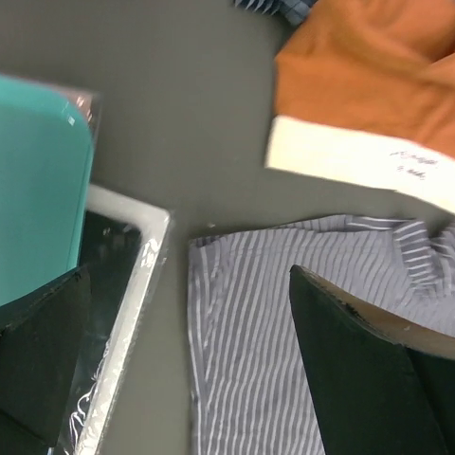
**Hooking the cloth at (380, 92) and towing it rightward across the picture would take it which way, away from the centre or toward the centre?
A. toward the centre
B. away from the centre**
B

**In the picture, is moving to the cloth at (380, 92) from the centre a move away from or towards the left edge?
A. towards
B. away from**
B

